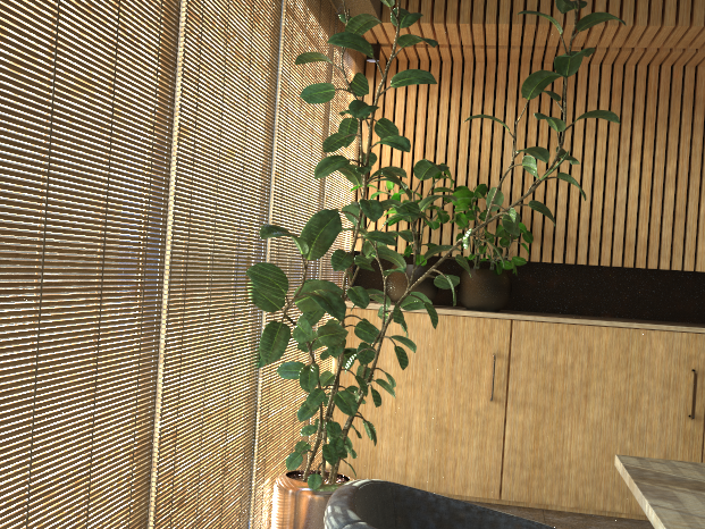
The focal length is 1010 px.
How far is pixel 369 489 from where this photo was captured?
269cm

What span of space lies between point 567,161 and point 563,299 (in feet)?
3.30

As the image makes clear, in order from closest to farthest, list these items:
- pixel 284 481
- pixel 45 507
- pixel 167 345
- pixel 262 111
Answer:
pixel 45 507 → pixel 167 345 → pixel 262 111 → pixel 284 481

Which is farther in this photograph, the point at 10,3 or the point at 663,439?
the point at 663,439

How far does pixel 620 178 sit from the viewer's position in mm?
7275

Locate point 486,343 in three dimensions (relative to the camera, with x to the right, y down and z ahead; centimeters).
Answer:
(89, 53, 679)

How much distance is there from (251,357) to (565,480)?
3021mm

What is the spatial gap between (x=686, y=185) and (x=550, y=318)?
4.77ft

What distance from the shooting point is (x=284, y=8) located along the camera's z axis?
4786mm

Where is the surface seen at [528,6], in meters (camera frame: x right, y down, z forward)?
(1.07, -1.57, 6.26)

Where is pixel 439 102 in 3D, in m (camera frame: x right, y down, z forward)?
(0.65, -1.22, 7.66)

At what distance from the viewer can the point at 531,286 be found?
24.8 ft

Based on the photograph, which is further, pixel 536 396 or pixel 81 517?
pixel 536 396

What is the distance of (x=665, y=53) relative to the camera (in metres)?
6.87

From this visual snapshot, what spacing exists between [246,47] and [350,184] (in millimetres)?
3159

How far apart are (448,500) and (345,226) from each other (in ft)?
14.5

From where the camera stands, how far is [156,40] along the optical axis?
3.04 m

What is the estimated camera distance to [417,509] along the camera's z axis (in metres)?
2.81

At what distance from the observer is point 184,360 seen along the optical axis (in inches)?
139

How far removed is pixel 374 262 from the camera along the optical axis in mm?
7713

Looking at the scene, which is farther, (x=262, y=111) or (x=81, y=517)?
(x=262, y=111)

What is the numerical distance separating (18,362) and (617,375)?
5082mm

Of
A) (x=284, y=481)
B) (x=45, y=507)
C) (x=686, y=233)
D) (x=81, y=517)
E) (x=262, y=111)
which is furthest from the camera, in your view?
(x=686, y=233)
